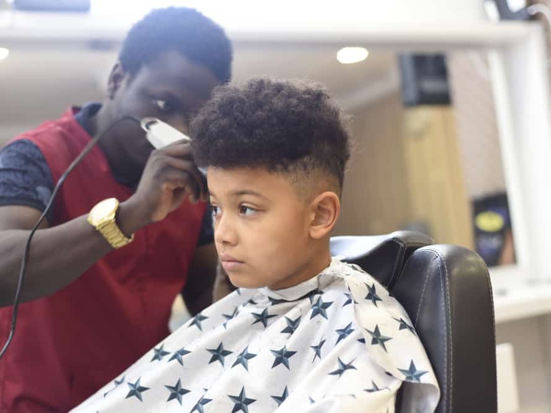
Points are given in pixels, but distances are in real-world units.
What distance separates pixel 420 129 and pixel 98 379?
4032 mm

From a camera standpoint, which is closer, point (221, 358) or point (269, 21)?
point (221, 358)

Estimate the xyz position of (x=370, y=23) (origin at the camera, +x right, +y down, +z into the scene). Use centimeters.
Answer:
(33, -64, 215)

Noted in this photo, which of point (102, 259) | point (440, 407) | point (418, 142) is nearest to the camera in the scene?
point (440, 407)

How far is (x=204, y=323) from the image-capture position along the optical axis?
1.23 m

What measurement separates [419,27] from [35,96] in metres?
3.16

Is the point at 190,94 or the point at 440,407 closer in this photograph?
the point at 440,407

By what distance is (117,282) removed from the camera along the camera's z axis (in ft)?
4.61

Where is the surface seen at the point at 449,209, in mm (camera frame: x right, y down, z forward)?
(1197, 23, 4202)

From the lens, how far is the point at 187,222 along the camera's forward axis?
1513 millimetres

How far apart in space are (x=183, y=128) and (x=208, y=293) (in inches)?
18.3

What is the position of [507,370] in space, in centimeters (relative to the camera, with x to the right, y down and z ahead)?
(75, 53, 197)

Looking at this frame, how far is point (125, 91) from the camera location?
1348mm

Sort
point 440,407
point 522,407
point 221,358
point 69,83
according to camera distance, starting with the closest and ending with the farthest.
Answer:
point 440,407
point 221,358
point 522,407
point 69,83

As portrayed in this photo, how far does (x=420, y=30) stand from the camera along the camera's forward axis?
2.21 metres

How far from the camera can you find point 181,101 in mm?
1289

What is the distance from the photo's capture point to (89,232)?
109cm

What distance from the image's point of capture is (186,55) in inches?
50.9

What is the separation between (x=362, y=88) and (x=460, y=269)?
5.03m

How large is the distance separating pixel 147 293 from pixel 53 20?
905 mm

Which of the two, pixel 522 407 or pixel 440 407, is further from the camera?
pixel 522 407

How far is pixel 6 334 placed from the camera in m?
1.31

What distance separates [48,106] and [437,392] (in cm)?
442
